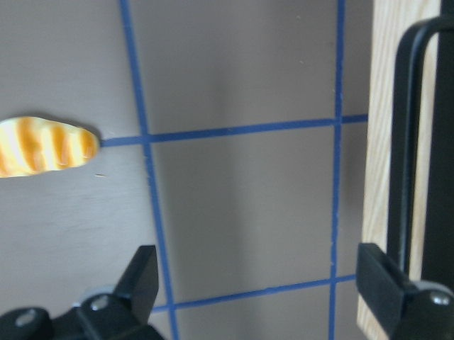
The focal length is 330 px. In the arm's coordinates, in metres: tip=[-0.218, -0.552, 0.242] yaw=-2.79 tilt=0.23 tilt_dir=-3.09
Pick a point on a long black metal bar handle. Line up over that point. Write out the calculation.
Long black metal bar handle: at (413, 42)
Where the gripper would land: (201, 147)
Error right in the image ≈ 0.084 m
Error up in the image ≈ 0.094 m
Image right, in the arm's axes = (cos(yaw), sin(yaw)) = (cos(-2.79), sin(-2.79)) = (-0.939, -0.344)
Image up, in the arm's axes = (-sin(yaw), cos(yaw)) = (0.344, -0.939)
Move = error right * image right + error up * image up = 0.084 * (-0.939, -0.344) + 0.094 * (0.344, -0.939) = (-0.047, -0.117) m
Target = tip + move = (-0.218, -0.552) + (-0.047, -0.117) = (-0.265, -0.669) m
Length of the move = sqrt((-0.047)^2 + (-0.117)^2) = 0.126 m
Already lined up (within 0.02 m)? 0.126 >= 0.02, so no
